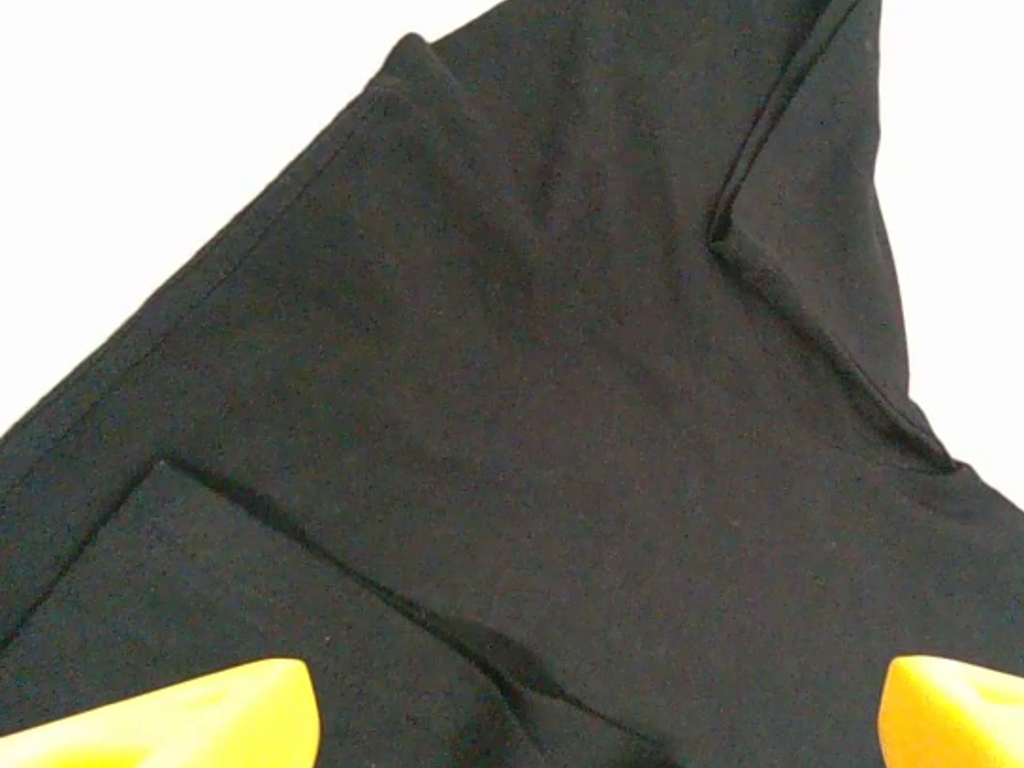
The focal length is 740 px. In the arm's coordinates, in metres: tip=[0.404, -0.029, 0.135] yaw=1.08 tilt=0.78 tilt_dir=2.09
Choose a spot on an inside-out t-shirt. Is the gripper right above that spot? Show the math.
Inside-out t-shirt: pixel (565, 381)
Where the gripper would land: (392, 629)
Offset right in the picture ≈ 0.047 m
Offset up in the picture ≈ 0.069 m
Picture right, in the arm's axes = (cos(yaw), sin(yaw)) = (cos(1.08), sin(1.08)) = (0.471, 0.882)
Picture up, in the arm's axes = (-sin(yaw), cos(yaw)) = (-0.882, 0.471)
Move = offset right × picture right + offset up × picture up = 0.047 × (0.471, 0.882) + 0.069 × (-0.882, 0.471) = (-0.039, 0.074) m
New position = tip + move = (0.404, -0.029) + (-0.039, 0.074) = (0.365, 0.045) m
Distance to move = √((-0.039)² + 0.074²) = 0.084 m
Lined up (within 0.02 m)? 0.084 ≥ 0.02, so no
